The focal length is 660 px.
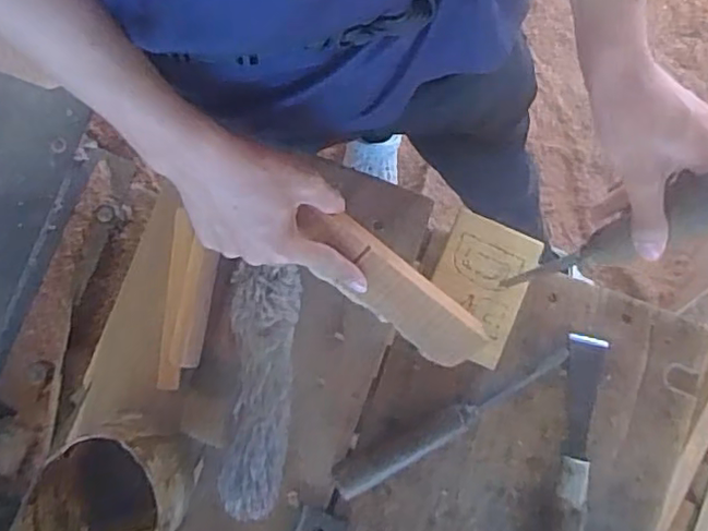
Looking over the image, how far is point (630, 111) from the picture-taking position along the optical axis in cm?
42.3

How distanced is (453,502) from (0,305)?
499 mm

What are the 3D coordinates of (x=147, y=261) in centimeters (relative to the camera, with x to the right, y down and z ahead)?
(-20.4, -0.8, 66.2)

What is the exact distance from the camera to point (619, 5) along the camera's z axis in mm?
410

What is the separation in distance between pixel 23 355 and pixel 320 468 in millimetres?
357

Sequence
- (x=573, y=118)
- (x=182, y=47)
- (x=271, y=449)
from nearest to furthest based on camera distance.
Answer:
1. (x=182, y=47)
2. (x=271, y=449)
3. (x=573, y=118)

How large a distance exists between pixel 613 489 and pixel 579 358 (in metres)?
0.123

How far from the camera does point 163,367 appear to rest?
0.634 m

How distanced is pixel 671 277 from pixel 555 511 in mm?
922

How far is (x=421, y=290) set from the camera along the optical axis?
57.3 centimetres

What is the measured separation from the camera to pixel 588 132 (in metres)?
1.421

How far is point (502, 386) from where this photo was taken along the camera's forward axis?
25.25 inches

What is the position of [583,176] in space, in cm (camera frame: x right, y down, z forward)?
(49.0, -19.7, 140.8)

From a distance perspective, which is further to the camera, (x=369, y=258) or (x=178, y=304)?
(x=178, y=304)

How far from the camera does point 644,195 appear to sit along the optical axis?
445 millimetres

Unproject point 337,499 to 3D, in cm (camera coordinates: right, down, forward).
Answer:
(-1.5, 20.9, 65.5)

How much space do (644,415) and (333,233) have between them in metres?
0.349

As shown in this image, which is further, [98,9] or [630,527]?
[630,527]

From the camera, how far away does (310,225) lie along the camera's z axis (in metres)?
0.538

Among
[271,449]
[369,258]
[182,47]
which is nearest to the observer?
[182,47]

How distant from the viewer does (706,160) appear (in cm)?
43.3

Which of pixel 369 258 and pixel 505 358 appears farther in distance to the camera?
pixel 505 358

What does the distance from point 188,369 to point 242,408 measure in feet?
0.220
